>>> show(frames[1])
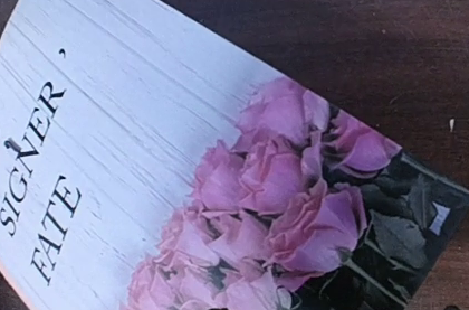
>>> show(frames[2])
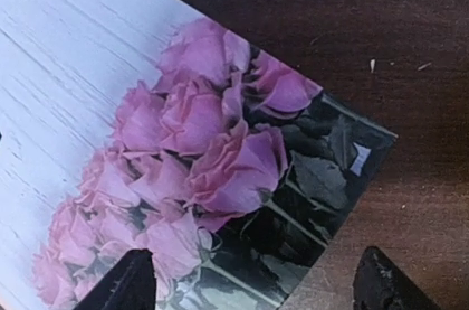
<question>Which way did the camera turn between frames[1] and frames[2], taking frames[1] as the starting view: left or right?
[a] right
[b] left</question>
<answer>[a] right</answer>
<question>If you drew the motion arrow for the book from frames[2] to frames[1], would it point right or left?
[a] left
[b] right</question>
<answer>[b] right</answer>
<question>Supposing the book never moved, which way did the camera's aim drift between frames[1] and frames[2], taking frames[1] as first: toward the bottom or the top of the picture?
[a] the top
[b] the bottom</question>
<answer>[b] the bottom</answer>
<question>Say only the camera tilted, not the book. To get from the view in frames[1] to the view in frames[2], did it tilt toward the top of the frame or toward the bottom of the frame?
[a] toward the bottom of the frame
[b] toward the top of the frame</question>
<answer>[a] toward the bottom of the frame</answer>
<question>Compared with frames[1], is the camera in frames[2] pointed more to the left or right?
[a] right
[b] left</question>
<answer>[a] right</answer>
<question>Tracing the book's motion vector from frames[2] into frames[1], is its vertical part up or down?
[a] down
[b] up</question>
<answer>[a] down</answer>
